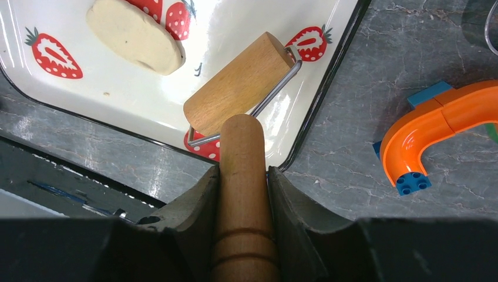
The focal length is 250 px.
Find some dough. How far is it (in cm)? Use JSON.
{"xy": [123, 26], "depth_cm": 25.4}
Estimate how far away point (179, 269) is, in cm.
6.5
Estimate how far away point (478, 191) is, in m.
0.278
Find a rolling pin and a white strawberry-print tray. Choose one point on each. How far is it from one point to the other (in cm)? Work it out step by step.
Rolling pin: pixel (242, 83), depth ≈ 19.1 cm
White strawberry-print tray: pixel (63, 69), depth ≈ 29.3 cm
Difference in the image plane ≈ 21.6 cm
Depth difference = 29.3 - 19.1 = 10.2 cm
Total distance = √(difference in the image plane² + depth difference²) = √(21.6² + 10.2²) = 23.9 cm
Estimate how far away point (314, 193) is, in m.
0.323
